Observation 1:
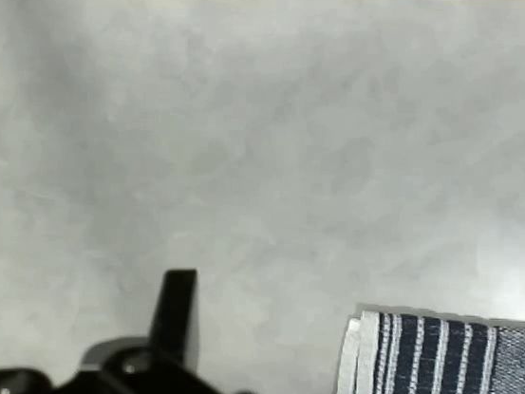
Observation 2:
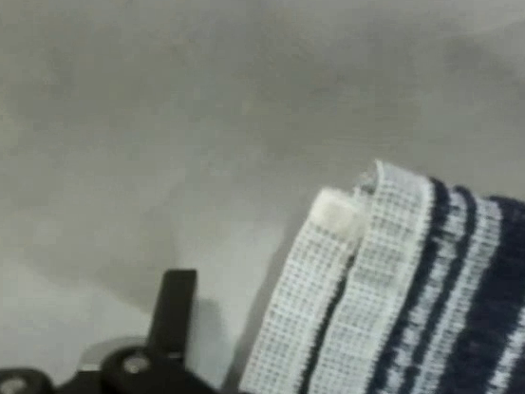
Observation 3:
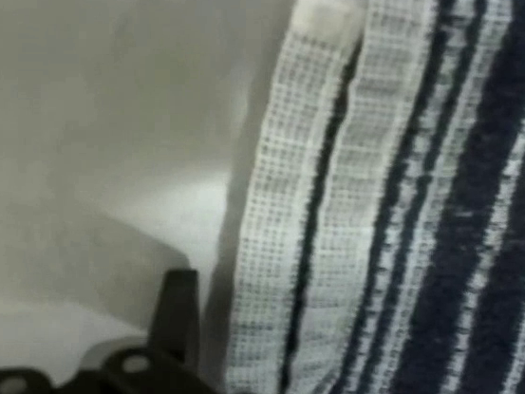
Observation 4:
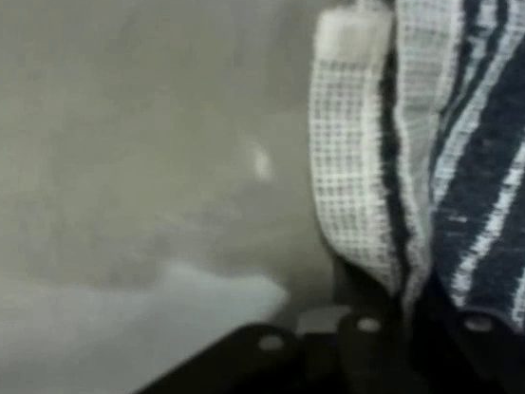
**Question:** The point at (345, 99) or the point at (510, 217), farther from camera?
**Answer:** point at (510, 217)

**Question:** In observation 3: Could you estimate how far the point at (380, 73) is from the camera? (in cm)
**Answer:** 13.9

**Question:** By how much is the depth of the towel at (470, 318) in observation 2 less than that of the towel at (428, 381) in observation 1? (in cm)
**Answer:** 42.1

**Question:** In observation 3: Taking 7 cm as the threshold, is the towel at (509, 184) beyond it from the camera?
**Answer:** Yes.

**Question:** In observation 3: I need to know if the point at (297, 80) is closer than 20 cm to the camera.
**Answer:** Yes.

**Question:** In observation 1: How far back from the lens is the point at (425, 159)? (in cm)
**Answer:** 55.5

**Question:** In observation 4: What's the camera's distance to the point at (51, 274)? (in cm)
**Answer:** 15.1

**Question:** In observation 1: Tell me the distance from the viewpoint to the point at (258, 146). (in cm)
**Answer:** 56.8

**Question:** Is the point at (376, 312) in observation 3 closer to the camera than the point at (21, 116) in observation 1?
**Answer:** Yes.

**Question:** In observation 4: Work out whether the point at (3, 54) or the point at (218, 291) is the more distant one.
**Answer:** point at (218, 291)

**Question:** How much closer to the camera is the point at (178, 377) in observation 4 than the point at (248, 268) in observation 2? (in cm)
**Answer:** 6.5

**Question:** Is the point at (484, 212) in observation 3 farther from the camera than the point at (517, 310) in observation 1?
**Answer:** No.

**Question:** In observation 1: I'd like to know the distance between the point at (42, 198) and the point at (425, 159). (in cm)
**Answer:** 32.3

